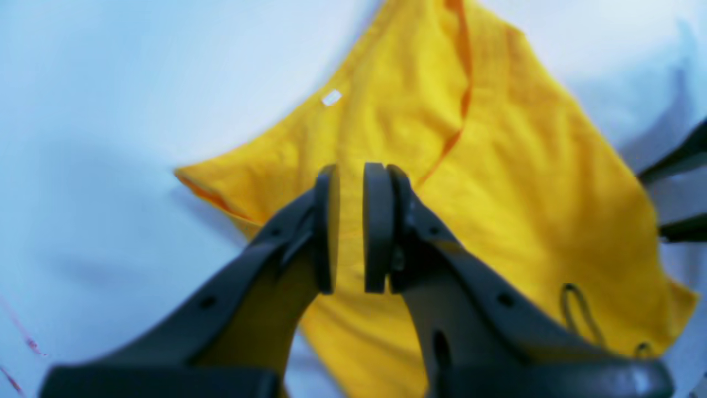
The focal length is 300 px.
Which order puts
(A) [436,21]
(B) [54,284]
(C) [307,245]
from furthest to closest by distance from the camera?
(B) [54,284], (A) [436,21], (C) [307,245]

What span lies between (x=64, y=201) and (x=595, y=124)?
1.249ft

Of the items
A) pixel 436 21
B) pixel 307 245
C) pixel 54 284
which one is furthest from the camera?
pixel 54 284

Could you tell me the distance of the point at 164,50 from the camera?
8.05 inches

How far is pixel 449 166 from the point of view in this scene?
7.43 inches

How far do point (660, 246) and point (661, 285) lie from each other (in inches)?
0.95

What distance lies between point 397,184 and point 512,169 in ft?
0.41

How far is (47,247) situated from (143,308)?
0.330 feet

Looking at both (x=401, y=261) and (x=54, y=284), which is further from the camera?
(x=54, y=284)

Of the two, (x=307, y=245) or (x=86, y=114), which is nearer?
(x=307, y=245)

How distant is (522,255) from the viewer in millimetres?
193

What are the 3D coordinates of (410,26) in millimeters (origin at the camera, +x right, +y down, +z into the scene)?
(30, -104, 177)

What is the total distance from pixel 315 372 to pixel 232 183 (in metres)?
0.14

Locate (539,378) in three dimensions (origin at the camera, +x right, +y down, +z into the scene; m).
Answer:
(0.024, 0.023, 0.039)

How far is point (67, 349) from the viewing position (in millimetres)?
248

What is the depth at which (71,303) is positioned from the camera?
0.24m

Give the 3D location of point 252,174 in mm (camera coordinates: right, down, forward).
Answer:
(-72, -19, 201)

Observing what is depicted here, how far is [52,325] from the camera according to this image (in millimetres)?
248

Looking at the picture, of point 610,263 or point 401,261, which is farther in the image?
point 610,263

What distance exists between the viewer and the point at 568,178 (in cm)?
18.4

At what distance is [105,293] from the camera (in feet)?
0.77

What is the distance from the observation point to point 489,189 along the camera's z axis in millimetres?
190

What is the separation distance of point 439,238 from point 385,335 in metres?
0.14
